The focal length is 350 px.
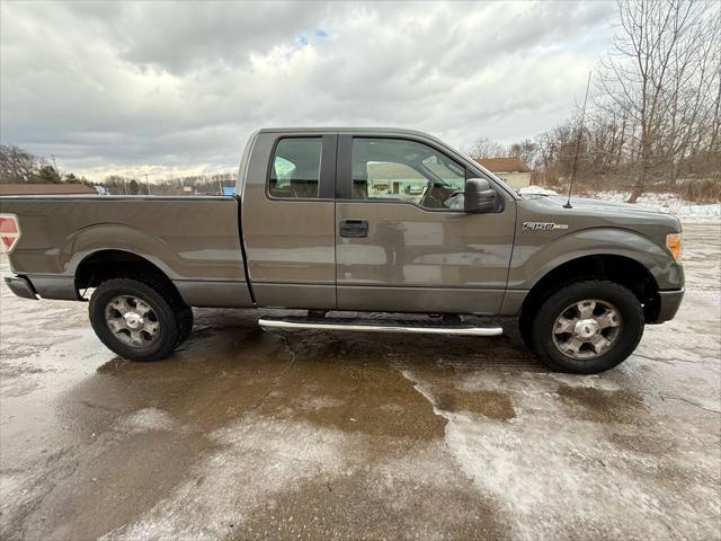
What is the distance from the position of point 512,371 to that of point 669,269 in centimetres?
146

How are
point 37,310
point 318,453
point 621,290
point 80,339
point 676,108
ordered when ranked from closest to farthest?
point 318,453 → point 621,290 → point 80,339 → point 37,310 → point 676,108

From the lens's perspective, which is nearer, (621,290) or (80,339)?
(621,290)

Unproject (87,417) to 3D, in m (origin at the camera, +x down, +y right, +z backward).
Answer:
(1.10, -2.04, -2.60)

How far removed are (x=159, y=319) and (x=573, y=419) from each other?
3535mm

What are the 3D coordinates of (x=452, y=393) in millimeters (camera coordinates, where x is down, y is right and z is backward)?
(993, 739, -2807)

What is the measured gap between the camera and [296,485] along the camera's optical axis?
1951 millimetres

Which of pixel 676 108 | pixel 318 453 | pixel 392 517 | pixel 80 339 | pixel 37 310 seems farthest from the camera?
pixel 676 108

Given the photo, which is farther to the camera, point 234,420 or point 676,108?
point 676,108

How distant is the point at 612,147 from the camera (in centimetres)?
1658

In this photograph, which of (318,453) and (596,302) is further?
(596,302)

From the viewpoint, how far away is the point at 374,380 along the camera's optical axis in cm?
301

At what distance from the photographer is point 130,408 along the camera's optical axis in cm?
270

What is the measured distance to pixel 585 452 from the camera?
2.19m

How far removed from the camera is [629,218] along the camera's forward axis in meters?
2.72

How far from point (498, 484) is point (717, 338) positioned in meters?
3.54

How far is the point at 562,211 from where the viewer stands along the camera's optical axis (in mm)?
2768

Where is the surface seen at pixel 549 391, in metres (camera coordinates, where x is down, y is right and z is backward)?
(0.98, 1.53, -2.82)

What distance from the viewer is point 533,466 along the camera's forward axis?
208cm

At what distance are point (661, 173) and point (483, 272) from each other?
2558cm

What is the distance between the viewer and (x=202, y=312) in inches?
187

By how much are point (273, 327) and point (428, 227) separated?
63.6 inches

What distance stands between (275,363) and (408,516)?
1910 millimetres
